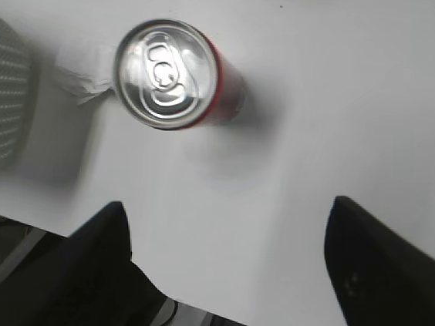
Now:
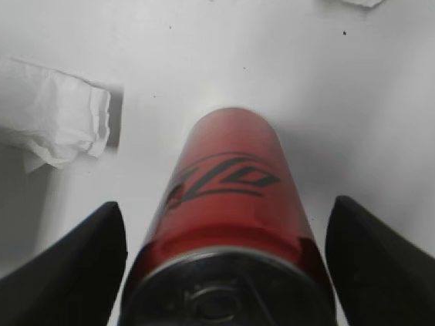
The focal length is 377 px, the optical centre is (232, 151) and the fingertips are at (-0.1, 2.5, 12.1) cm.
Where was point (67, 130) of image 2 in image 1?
[104, 74]
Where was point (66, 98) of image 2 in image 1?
[104, 57]
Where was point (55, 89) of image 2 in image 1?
[98, 53]
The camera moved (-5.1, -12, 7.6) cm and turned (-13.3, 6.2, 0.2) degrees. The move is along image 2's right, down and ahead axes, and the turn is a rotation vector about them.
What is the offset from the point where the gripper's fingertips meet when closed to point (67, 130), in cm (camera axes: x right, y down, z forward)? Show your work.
In image 1: (104, 74)
Lens distortion: small
With the camera's turn undone = (104, 74) rotated by (13.3, -6.2, -0.2) degrees = (43, -29)
Disparity in y = -29 - 130 = -159 px
Pixels from centre = -29 - 151 = -180 px
Depth = (focal length * move down - pixels from centre * move ahead) / disparity = (377 * (-12) - (-180) * 7.6) / (-159) = (-4524 - (-1368)) / (-159) = -3156 / (-159) = 19.8 cm
Right of the camera = (x - centre x) * depth / focal length = (67 - 232) * 19.8 / 377 = -8.7 cm
Down from the camera = (y - centre y) * depth / focal length = (130 - 151) * 19.8 / 377 = -1.1 cm
Offset = (right, down, depth) - fingertips = (-8.7, -1.1, 19.8) - (-0.1, 2.5, 12.1) = (-8.6, -3.6, 7.7) cm
Is that point where the fingertips would close? no
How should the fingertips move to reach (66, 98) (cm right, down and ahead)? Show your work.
In image 1: (104, 57)
Lens distortion: small
With the camera's turn undone = (104, 57) rotated by (13.3, -6.2, -0.2) degrees = (41, -50)
Disparity in y = -50 - 98 = -148 px
Pixels from centre = -50 - 151 = -201 px
Depth = (focal length * move down - pixels from centre * move ahead) / disparity = (377 * (-12) - (-201) * 7.6) / (-148) = (-4524 - (-1527.6)) / (-148) = -2996.4 / (-148) = 20.2 cm
Right of the camera = (x - centre x) * depth / focal length = (66 - 232) * 20.2 / 377 = -8.9 cm
Down from the camera = (y - centre y) * depth / focal length = (98 - 151) * 20.2 / 377 = -2.8 cm
Offset = (right, down, depth) - fingertips = (-8.9, -2.8, 20.2) - (-0.1, 2.5, 12.1) = (-8.8, -5.3, 8.1) cm
Is that point where the fingertips would close? no
